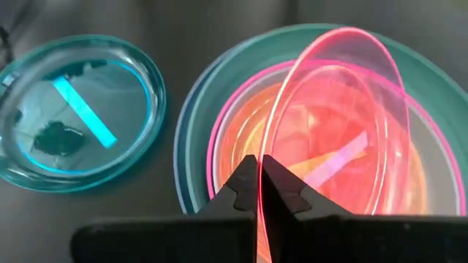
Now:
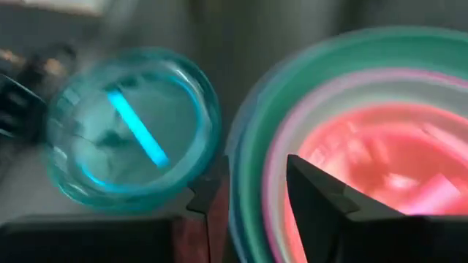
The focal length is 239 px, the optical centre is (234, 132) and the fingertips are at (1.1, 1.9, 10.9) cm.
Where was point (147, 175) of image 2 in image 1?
[98, 159]
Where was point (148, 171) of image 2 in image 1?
[99, 155]
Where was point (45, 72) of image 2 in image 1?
out of view
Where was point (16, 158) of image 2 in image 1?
out of view
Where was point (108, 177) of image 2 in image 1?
[56, 162]
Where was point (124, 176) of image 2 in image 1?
[73, 161]
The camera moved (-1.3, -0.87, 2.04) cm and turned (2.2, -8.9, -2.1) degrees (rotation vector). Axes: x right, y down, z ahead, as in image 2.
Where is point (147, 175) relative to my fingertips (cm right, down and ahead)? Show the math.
In image 1: (98, 159)
Lens distortion: small
Corrected for the turn = (98, 159) rotated by (-2.2, 8.9, 2.1) degrees = (142, 162)
Parallax in y = 162 − 175 = -13 px
Pixels from centre = 162 − 132 = 30 px
Depth = (focal length × move down − pixels from centre × move ahead) ÷ parallax = (239 × (-0.87) − 30 × 2.04) ÷ (-13) = (-207.93 − 61.2) ÷ (-13) = -269.13 ÷ (-13) = 20.7 cm
Right of the camera = (x − centre x) × depth ÷ focal length = (147 − 234) × 20.7 ÷ 239 = -7.5 cm
Down from the camera = (y − centre y) × depth ÷ focal length = (175 − 132) × 20.7 ÷ 239 = 3.7 cm
Offset = (right, down, depth) − fingertips = (-7.5, 3.7, 20.7) − (1.1, 1.9, 10.9) = (-8.6, 1.8, 9.8) cm
Would the fingertips close on that exact spot? no
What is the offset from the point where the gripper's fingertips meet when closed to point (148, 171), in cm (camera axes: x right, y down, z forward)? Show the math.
In image 1: (99, 155)
Lens distortion: small
Corrected for the turn = (99, 155) rotated by (-2.2, 8.9, 2.1) degrees = (143, 158)
Parallax in y = 158 − 171 = -13 px
Pixels from centre = 158 − 132 = 26 px
Depth = (focal length × move down − pixels from centre × move ahead) ÷ parallax = (239 × (-0.87) − 26 × 2.04) ÷ (-13) = (-207.93 − 53.04) ÷ (-13) = -260.97 ÷ (-13) = 20.1 cm
Right of the camera = (x − centre x) × depth ÷ focal length = (148 − 234) × 20.1 ÷ 239 = -7.2 cm
Down from the camera = (y − centre y) × depth ÷ focal length = (171 − 132) × 20.1 ÷ 239 = 3.3 cm
Offset = (right, down, depth) − fingertips = (-7.2, 3.3, 20.1) − (1.1, 1.9, 10.9) = (-8.3, 1.4, 9.2) cm
Would the fingertips close on that exact spot? no
